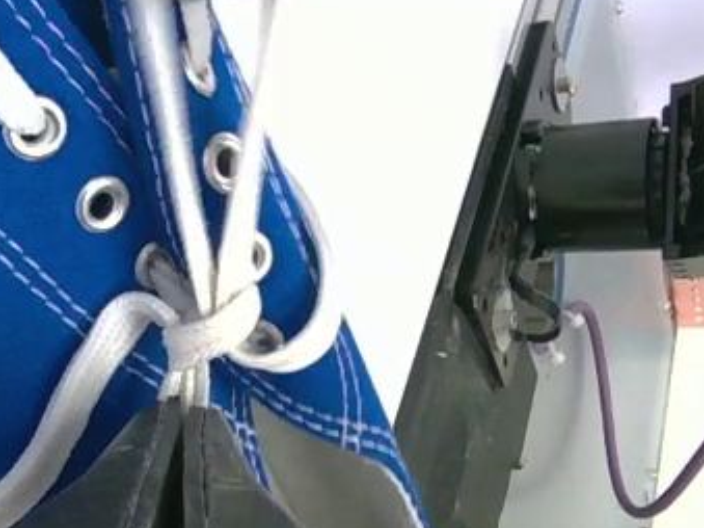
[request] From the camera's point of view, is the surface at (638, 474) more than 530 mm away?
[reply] yes
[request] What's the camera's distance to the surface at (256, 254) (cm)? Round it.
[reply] 16
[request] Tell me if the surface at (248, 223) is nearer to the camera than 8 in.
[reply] yes
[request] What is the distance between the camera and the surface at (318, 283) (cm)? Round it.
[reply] 16
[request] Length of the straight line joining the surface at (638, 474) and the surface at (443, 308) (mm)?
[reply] 509
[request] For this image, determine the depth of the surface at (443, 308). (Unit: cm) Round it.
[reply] 38
